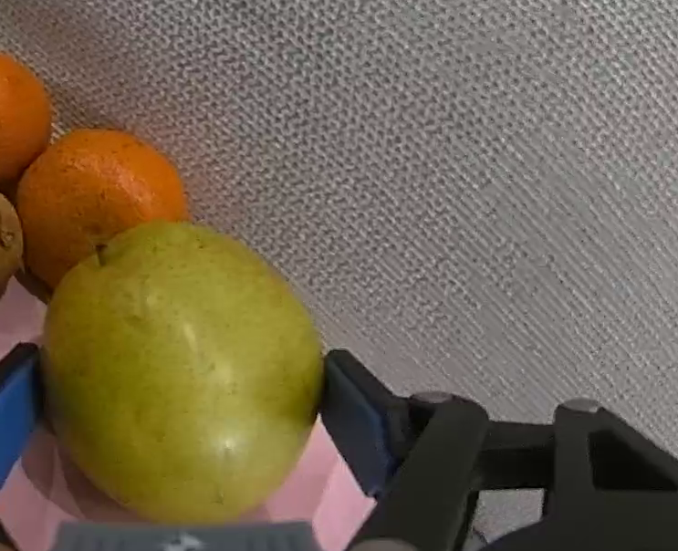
**Farther one, pixel <217, 305> or pixel <157, 10>?**
Pixel <157, 10>.

**Can you see whether pixel <422, 318> or pixel <537, 46> is farther from the camera?**
Pixel <422, 318>.

**Taking depth into account, what's the distance between pixel <422, 318> and pixel <639, 218>?**
2.4 inches.

**Could you check which is nearer to the camera, pixel <639, 218> or pixel <297, 429>?**
Pixel <297, 429>.

**What distance separates pixel <651, 46> from the camera?**
5.5 inches.

**What's the straight distance from pixel <651, 46> over to pixel <537, 46>?**
1.1 inches.

